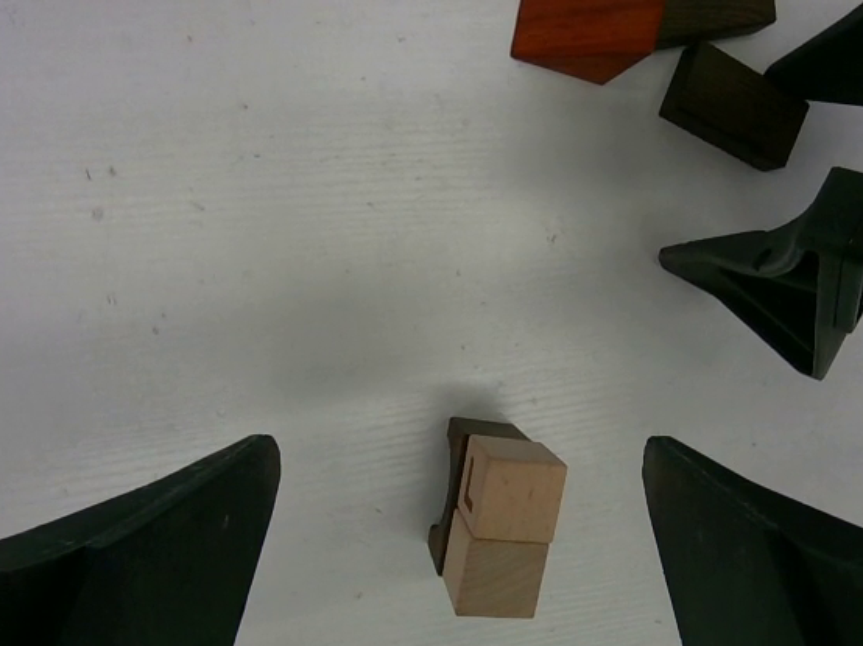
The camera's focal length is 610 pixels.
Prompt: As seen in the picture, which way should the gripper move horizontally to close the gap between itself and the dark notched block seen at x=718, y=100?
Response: Right.

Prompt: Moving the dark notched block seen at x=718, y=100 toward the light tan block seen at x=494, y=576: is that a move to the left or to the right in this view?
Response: Left.

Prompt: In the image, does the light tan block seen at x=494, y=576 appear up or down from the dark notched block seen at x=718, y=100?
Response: Down.

